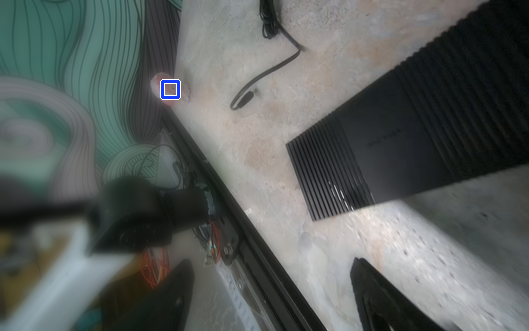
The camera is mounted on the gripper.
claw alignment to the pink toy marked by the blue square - Left 18 centimetres / up 5 centimetres
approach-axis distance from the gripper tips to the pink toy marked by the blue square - 29 centimetres
